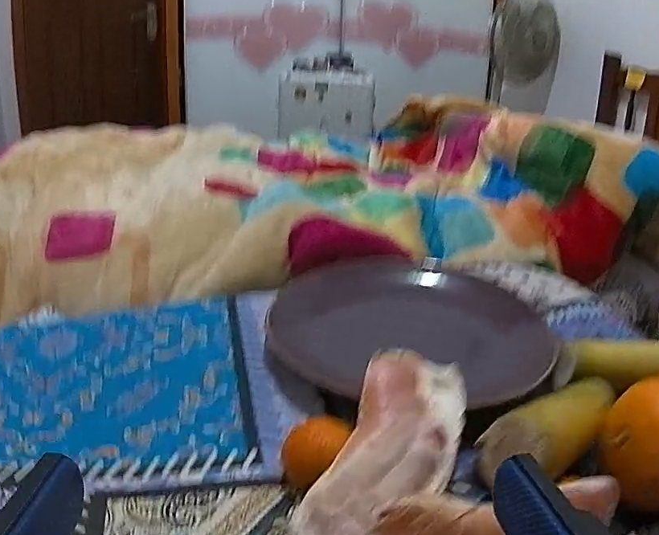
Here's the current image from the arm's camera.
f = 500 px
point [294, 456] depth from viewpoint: 21.2 cm
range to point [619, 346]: 28.6 cm
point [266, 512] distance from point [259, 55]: 207.6 cm
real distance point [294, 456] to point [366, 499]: 4.2 cm
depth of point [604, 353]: 28.1 cm
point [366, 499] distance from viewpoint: 18.6 cm
